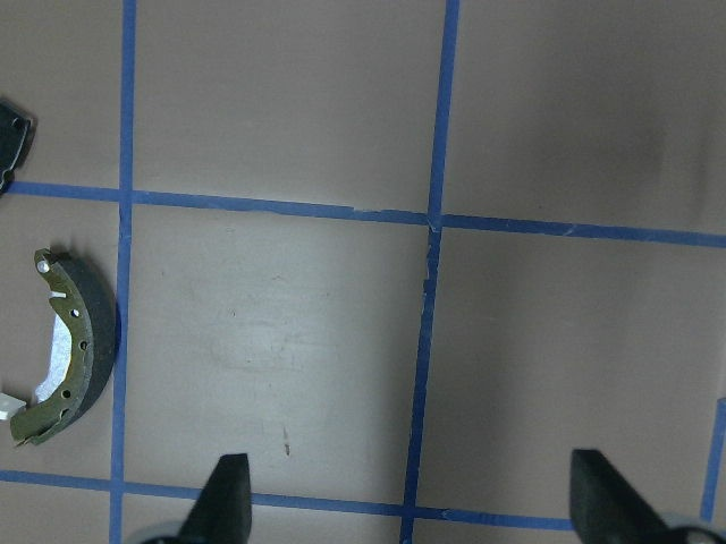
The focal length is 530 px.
1. what depth is the point at (129, 298) at
Reply in plain English.
Somewhere near 41.7 cm.
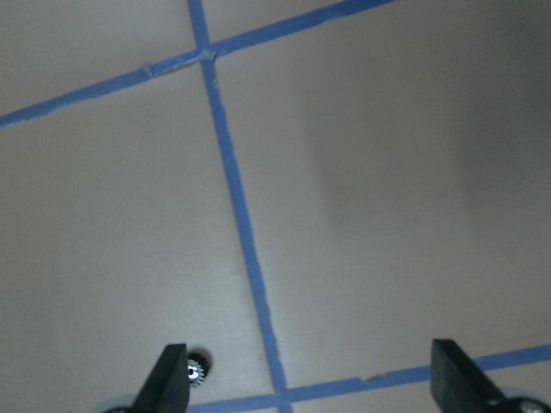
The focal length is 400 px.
2. what depth is the point at (213, 120) at
Reply in plain English.
Somewhere near 29.3 cm.
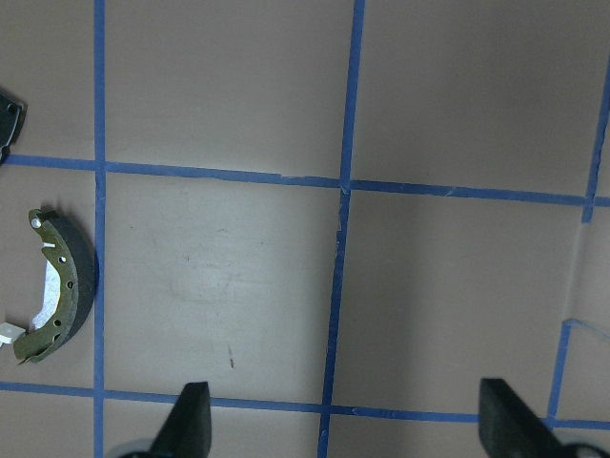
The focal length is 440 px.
3. what depth is the point at (451, 211) at
Reply in plain English.
Somewhere near 43.7 cm.
